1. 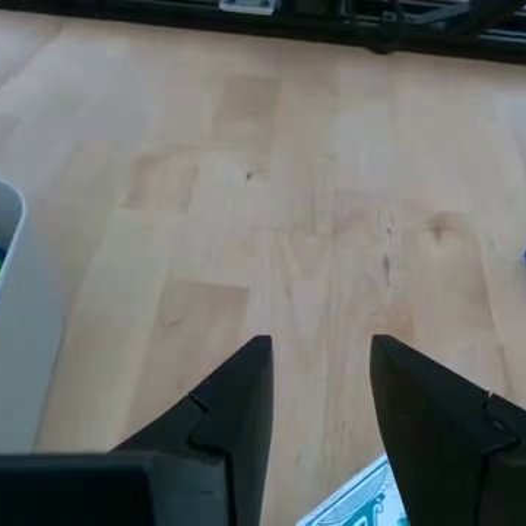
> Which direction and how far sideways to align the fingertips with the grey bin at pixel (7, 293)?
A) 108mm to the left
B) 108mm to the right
A)
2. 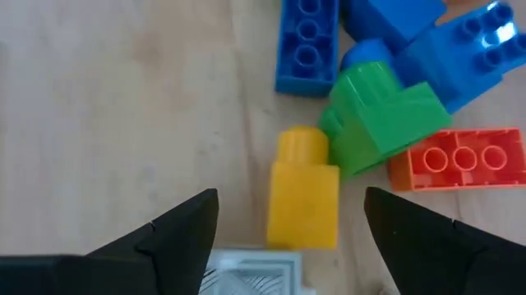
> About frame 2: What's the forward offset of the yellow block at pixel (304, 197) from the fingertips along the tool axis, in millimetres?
13mm
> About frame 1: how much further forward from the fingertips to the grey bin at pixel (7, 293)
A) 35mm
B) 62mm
B)
